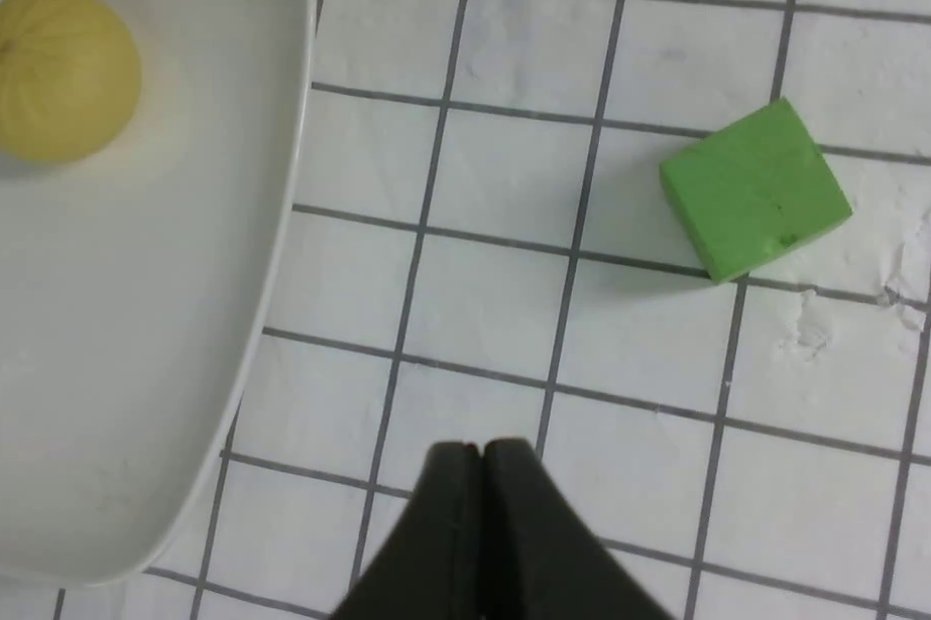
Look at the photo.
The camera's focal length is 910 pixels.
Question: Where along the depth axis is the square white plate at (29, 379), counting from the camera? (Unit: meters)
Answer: around 0.301 m

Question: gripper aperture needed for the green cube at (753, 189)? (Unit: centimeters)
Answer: around 3.7 cm

